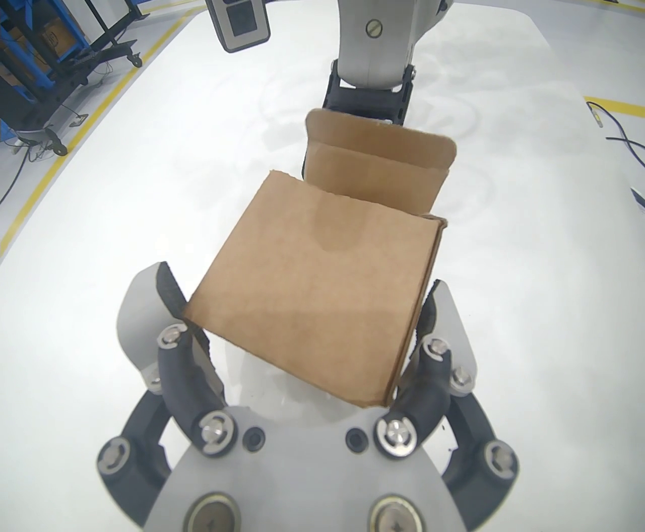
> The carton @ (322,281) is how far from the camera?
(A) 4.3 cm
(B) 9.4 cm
B
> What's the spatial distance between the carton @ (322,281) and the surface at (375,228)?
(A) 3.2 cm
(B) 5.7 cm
A
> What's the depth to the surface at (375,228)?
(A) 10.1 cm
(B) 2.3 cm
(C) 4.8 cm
A
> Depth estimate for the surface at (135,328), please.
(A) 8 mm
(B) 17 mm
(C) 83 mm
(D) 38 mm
C
